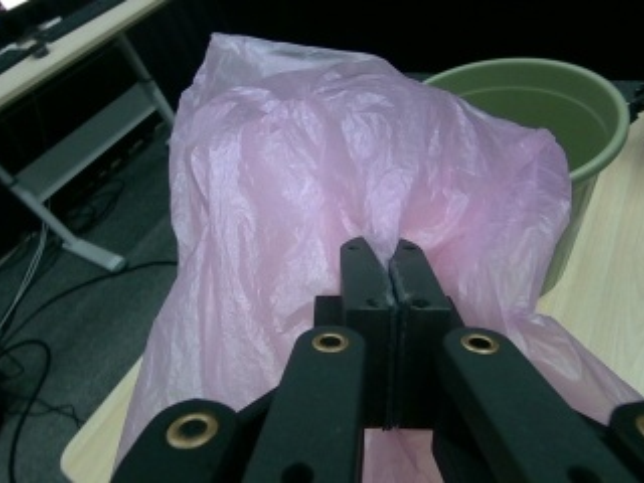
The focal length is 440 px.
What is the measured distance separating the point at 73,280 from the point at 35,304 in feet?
0.581

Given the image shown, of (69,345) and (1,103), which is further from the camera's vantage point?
(69,345)

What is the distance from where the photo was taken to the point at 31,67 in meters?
1.516

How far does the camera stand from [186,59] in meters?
2.692

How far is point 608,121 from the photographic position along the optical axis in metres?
0.382

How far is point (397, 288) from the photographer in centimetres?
8.9

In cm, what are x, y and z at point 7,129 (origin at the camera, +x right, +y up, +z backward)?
(-139.7, 49.7, -198.0)

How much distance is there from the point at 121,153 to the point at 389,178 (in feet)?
8.786

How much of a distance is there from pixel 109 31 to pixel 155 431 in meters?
1.858

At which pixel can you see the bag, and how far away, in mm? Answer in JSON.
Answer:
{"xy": [355, 170], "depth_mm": 150}

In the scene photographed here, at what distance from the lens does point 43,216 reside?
1.916m

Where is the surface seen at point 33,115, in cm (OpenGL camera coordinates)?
(-133.1, 58.1, -205.2)

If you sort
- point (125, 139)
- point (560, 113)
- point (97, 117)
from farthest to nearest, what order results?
point (125, 139)
point (97, 117)
point (560, 113)

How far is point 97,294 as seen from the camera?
1.817 m

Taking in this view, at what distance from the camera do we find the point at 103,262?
188.7cm

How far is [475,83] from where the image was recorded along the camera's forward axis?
1.591 ft

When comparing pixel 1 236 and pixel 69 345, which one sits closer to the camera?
pixel 69 345

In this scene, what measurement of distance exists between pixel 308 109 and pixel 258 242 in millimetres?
56
